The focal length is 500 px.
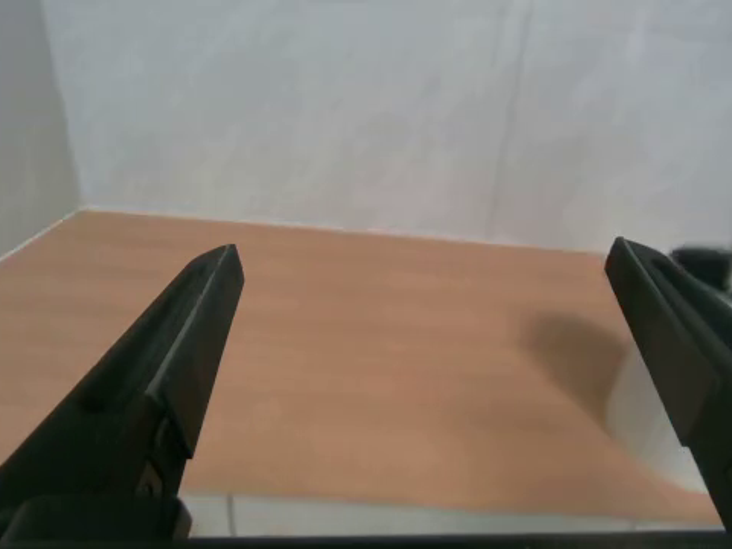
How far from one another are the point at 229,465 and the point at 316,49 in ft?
2.05

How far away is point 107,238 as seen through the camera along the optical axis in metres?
0.81

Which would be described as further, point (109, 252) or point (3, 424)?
point (109, 252)

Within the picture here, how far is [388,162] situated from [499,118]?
20.1cm

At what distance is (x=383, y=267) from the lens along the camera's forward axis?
788 mm

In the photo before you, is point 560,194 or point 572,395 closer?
point 572,395

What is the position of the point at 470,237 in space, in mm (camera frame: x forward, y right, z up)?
(930, 198, 72)

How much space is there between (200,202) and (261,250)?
19.1 cm

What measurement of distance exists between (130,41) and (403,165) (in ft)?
1.55

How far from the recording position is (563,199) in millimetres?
880

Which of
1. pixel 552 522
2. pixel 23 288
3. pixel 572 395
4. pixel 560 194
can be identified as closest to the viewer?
pixel 552 522

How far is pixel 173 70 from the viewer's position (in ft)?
2.64

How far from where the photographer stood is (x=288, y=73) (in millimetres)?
799

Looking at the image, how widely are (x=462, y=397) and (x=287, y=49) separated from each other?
59.3cm

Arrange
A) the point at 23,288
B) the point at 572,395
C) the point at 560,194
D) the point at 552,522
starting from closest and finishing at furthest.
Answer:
the point at 552,522, the point at 572,395, the point at 23,288, the point at 560,194

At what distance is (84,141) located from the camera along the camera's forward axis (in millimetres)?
867

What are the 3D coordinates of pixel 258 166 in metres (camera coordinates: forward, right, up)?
(0.875, -0.187, 0.189)

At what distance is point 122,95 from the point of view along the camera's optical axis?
82.7 centimetres

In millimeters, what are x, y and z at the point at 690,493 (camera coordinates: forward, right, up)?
(433, 298, -202)

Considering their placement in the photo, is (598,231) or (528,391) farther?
(598,231)

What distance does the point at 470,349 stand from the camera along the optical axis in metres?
0.61

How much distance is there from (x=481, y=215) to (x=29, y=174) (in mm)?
743

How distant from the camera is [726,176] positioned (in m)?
0.84
